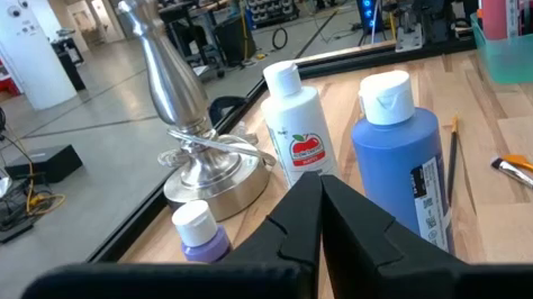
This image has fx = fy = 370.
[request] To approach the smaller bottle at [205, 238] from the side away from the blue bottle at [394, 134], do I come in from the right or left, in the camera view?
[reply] left
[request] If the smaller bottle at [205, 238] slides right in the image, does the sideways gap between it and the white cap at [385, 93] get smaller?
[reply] yes
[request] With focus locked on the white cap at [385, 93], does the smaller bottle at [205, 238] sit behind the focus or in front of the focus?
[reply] behind the focus
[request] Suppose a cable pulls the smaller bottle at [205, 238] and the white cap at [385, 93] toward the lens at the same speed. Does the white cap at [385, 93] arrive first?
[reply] yes
